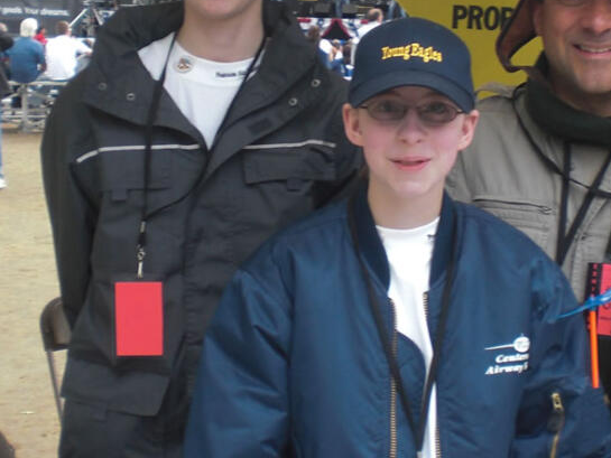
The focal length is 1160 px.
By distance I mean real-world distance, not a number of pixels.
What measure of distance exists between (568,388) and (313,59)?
0.84 meters

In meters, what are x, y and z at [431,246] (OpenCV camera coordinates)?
(0.20, 0.03, 1.82)

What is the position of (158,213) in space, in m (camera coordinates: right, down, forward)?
(-0.26, -0.03, 2.11)

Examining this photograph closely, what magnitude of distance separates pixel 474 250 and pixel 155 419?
68 centimetres

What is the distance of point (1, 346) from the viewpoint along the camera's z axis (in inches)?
272

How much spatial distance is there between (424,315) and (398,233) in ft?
0.47

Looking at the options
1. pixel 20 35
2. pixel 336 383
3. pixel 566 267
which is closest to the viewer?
pixel 336 383

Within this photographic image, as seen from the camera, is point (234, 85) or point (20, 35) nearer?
point (234, 85)

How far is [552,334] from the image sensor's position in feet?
5.86

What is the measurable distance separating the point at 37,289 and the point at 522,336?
687cm

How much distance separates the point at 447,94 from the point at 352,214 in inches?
9.6

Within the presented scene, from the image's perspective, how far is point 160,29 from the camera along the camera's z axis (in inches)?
90.5

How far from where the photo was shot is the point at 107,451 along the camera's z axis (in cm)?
212

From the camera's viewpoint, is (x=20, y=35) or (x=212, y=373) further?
(x=20, y=35)

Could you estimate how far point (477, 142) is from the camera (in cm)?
217

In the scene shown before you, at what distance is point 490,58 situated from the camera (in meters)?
4.19

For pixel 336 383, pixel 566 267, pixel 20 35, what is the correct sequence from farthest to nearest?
pixel 20 35
pixel 566 267
pixel 336 383

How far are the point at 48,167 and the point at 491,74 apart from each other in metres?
2.21

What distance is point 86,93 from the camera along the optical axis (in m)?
2.15

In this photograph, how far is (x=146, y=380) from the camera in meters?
2.09

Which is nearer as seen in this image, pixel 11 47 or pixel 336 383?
pixel 336 383

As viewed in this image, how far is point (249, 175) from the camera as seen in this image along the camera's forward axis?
2.11m

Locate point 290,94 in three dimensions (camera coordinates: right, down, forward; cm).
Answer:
(-3, -25, 219)
